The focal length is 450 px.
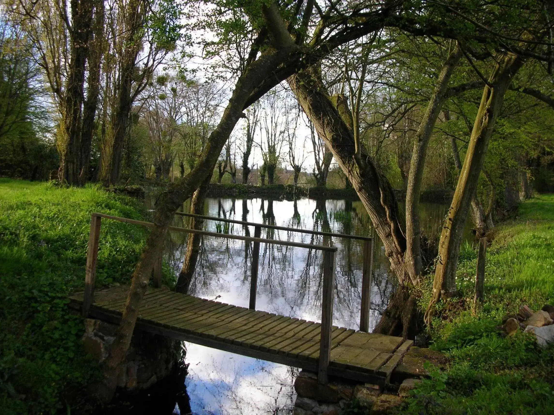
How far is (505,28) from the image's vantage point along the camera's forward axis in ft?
19.8

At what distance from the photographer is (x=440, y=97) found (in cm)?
669

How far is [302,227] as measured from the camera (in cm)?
1883

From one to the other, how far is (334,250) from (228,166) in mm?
47229

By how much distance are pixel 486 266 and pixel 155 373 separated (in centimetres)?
609

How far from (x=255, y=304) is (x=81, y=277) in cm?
244

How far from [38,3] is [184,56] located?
315 inches

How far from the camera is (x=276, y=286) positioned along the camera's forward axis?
10.7m

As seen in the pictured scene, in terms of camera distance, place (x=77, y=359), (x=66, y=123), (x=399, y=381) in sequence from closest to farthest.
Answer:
1. (x=399, y=381)
2. (x=77, y=359)
3. (x=66, y=123)

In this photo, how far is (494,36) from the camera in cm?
534

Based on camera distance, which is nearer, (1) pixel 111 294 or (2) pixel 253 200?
(1) pixel 111 294

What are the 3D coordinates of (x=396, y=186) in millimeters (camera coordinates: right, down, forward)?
(9036, -1560, 34092)

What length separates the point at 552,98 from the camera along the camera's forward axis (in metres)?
9.25

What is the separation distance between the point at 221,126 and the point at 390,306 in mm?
4858

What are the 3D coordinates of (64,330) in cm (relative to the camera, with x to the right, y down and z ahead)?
(-248, 144, 527)

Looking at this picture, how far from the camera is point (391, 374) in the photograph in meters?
4.14

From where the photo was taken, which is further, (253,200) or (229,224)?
(253,200)

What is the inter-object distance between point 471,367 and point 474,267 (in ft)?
13.2

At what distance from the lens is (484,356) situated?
4410mm

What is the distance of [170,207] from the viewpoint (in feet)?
15.0

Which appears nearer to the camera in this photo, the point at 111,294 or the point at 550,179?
the point at 111,294

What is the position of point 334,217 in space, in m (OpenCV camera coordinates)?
(2.88, 0.49, 22.59)

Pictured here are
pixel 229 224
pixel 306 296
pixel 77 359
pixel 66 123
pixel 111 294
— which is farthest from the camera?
pixel 229 224
